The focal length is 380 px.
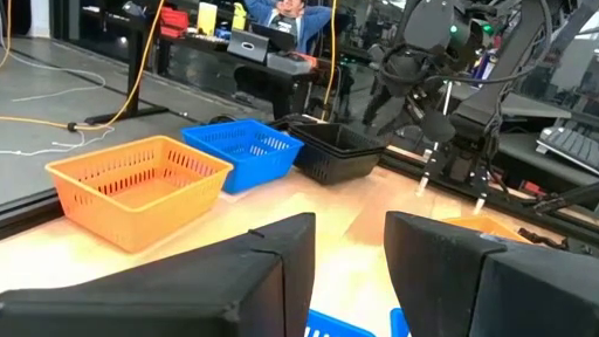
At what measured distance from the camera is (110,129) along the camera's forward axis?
242.3 cm

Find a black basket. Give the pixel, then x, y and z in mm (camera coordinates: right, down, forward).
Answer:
[335, 150], at (57, -29, 598)

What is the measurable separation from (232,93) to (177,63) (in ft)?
2.174

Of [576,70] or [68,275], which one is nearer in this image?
[68,275]

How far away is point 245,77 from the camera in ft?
6.933

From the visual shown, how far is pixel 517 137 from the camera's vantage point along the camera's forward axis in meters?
0.983

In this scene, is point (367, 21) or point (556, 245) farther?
point (367, 21)

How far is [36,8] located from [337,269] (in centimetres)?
435.5

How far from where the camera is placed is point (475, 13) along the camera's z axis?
454 millimetres

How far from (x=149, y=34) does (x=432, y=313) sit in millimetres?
2297

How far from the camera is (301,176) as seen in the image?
62.5 centimetres

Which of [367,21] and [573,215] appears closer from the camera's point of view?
[573,215]

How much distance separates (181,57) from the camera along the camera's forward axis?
3.515m

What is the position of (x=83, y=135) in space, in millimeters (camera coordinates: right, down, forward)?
(-1279, -198, 2285)

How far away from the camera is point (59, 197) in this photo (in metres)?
0.390

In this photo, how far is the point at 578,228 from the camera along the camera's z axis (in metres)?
0.619

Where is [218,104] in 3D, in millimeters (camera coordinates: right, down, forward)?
(-703, -554, 3320)

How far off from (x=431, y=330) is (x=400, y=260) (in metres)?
0.019
